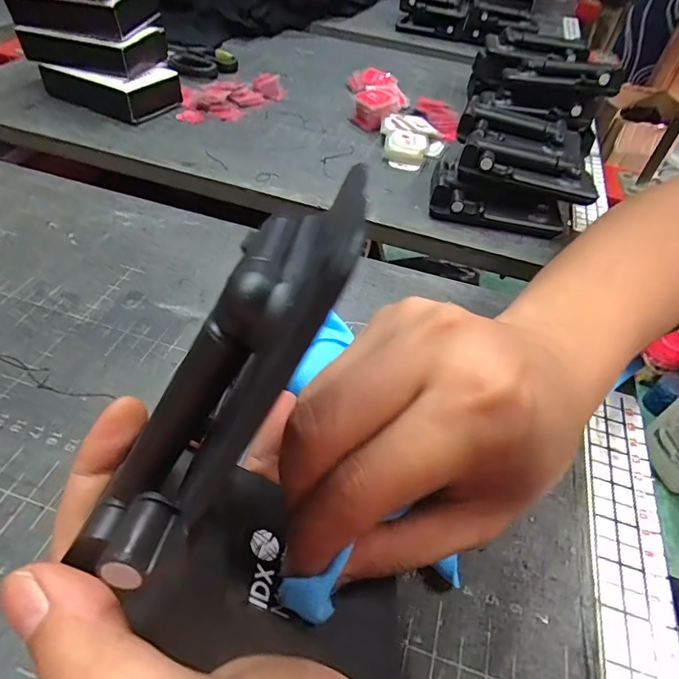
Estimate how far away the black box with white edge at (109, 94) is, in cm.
45.5
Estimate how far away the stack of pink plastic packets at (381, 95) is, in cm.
51.0
